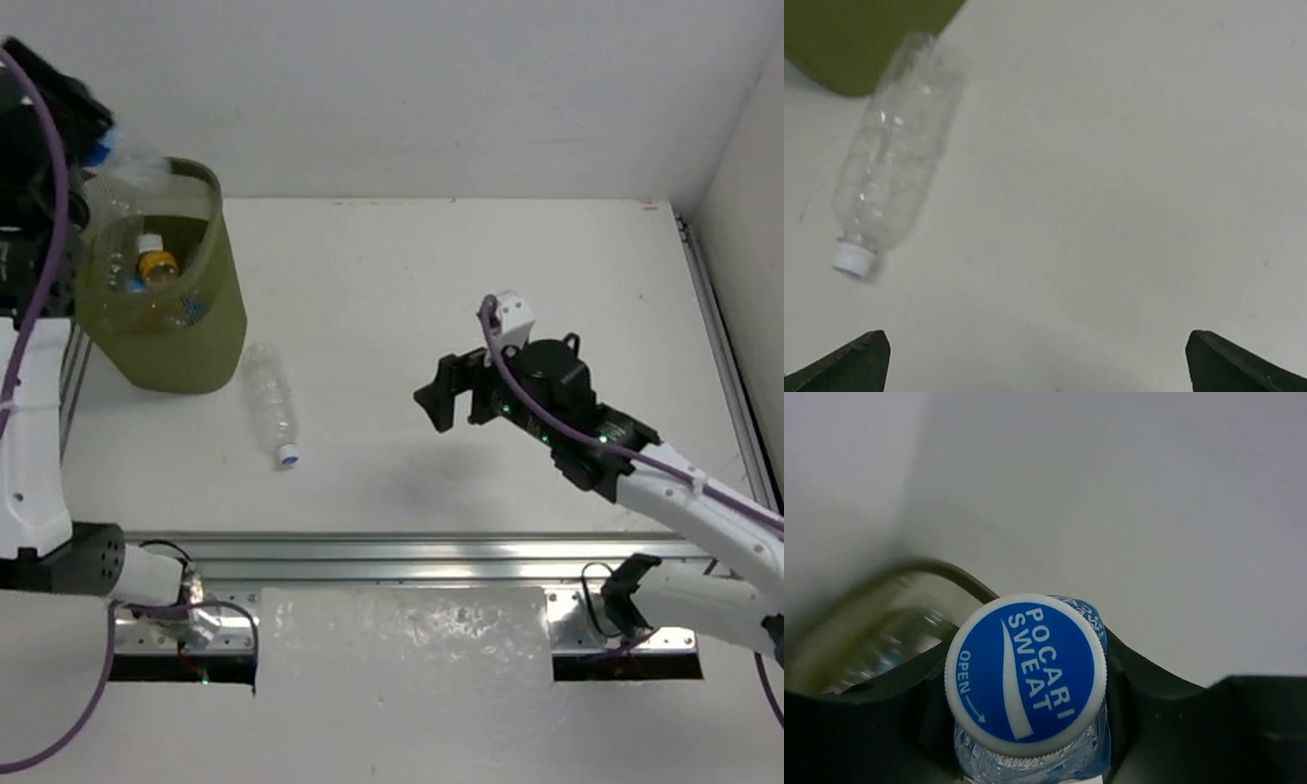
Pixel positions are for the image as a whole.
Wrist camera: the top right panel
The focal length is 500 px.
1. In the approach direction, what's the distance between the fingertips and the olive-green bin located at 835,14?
About 13.7 inches along the axis.
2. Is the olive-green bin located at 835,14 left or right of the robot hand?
Easy: left.
